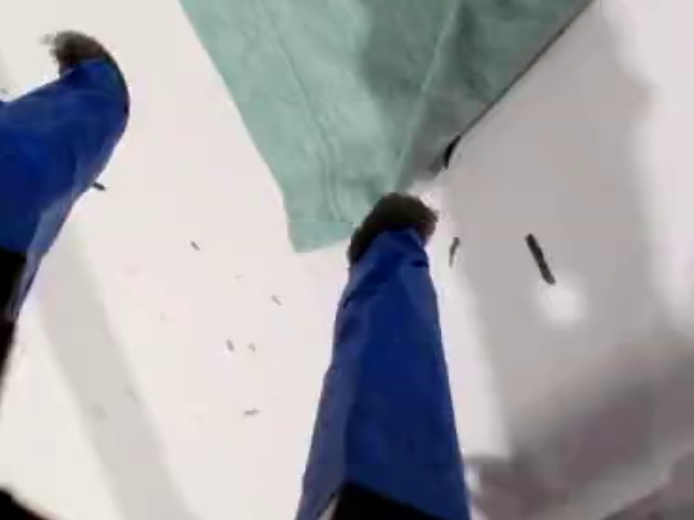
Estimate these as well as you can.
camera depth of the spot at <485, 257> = 26.8 cm
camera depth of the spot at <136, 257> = 32.1 cm
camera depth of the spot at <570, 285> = 26.0 cm
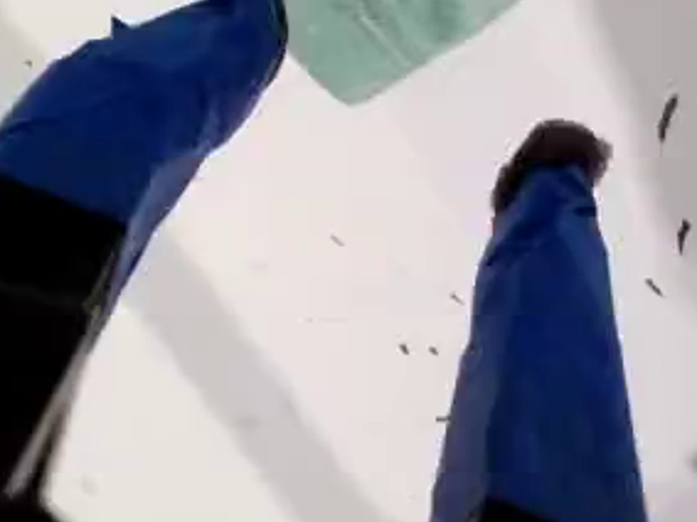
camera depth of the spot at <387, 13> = 26.0 cm
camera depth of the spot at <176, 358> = 36.6 cm
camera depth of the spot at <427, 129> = 27.5 cm
